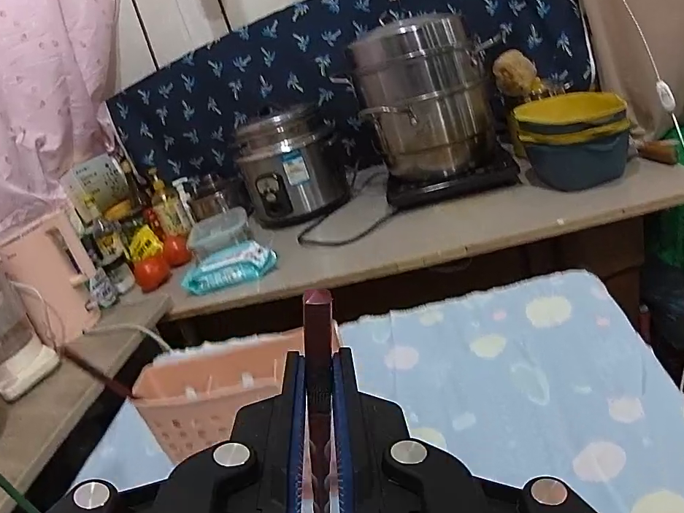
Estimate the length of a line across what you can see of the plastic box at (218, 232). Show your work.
True size ≈ 14.8 cm
Edges: (188, 246), (247, 220)
Size in pixels = √((247 - 188)² + (246 - 220)²) = 64 px
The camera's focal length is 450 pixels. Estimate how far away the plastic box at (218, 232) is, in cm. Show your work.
Distance from the camera = focal length · true size / size in pixels = 450 · 14.8 / 64 = 104.1 cm
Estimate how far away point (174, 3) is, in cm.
124.2
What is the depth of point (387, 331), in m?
0.595
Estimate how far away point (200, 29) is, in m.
1.268
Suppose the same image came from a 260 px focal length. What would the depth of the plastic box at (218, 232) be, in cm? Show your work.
Distance from the camera = focal length · true size / size in pixels = 260 · 14.8 / 64 = 60.1 cm
